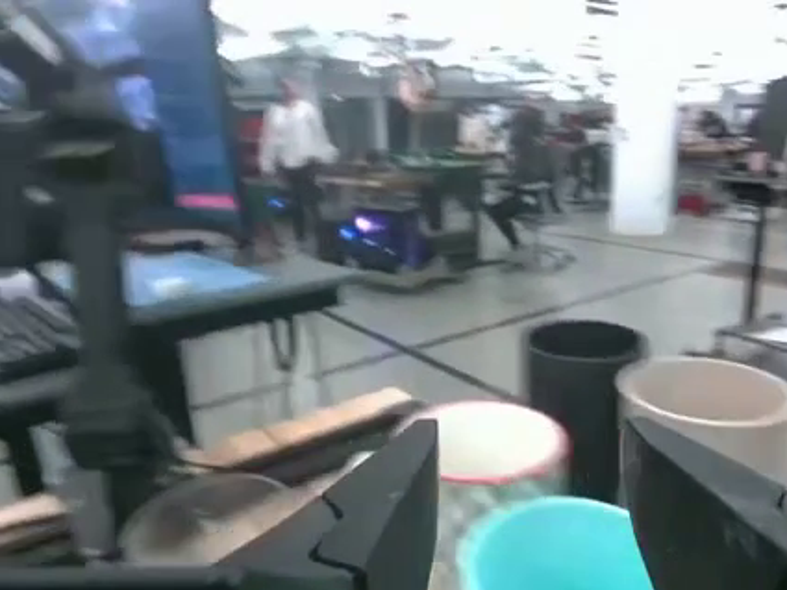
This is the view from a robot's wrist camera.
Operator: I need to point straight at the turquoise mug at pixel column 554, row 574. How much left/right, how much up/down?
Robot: Right: 2.5 cm and down: 13.8 cm
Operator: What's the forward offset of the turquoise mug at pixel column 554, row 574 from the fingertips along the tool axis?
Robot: 11.8 cm
